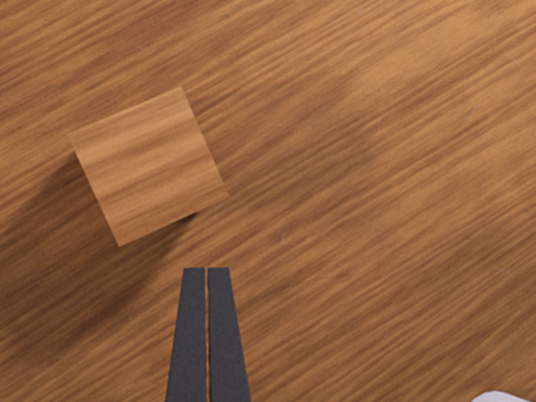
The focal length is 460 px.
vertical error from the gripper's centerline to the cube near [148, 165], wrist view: 0.2 centimeters up
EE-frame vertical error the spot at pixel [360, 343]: 12.8 centimeters down
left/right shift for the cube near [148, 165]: 2.6 centimeters to the left
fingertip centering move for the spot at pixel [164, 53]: 2.3 centimeters to the left, then 4.2 centimeters up
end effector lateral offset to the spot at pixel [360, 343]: 9.7 centimeters to the right
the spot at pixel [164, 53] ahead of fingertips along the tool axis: 17.0 centimeters
